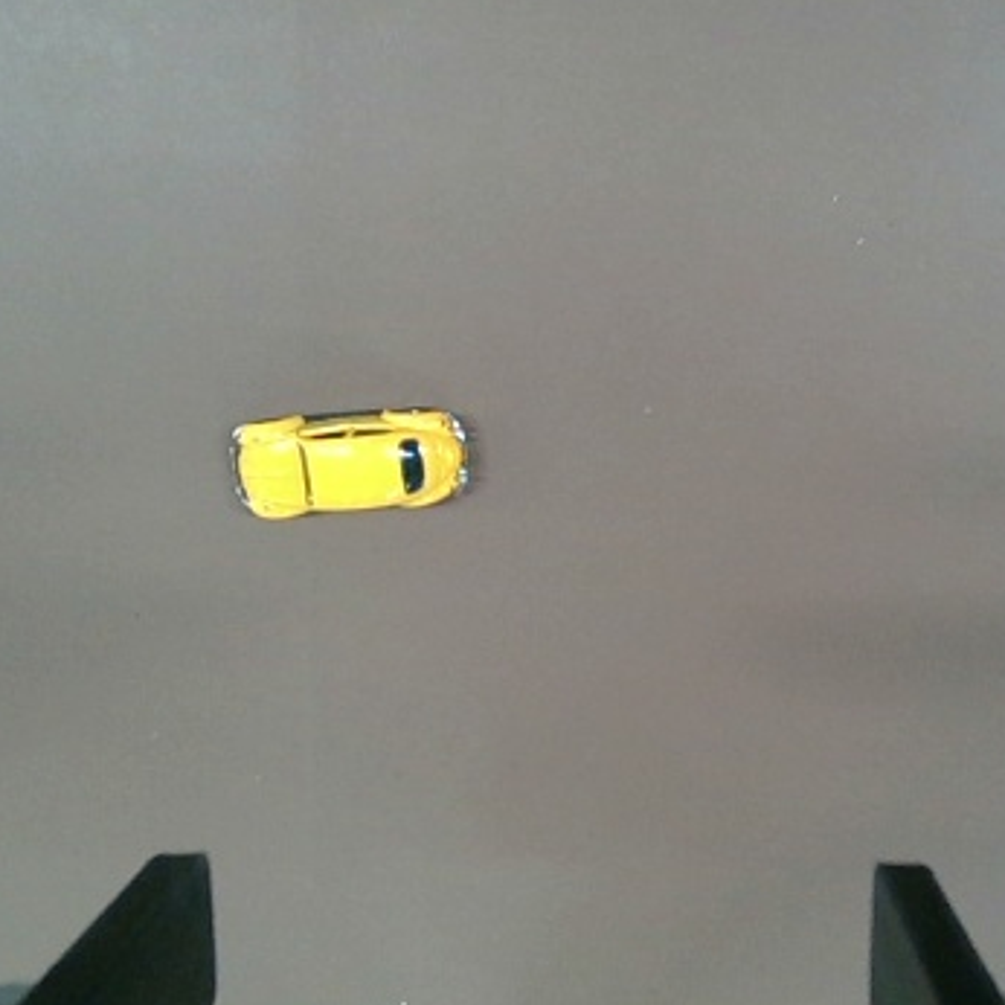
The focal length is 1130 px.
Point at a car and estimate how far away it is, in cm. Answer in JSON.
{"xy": [352, 466], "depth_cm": 51.2}
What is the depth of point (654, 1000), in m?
0.61
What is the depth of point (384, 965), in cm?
61.0
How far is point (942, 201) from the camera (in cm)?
51.7
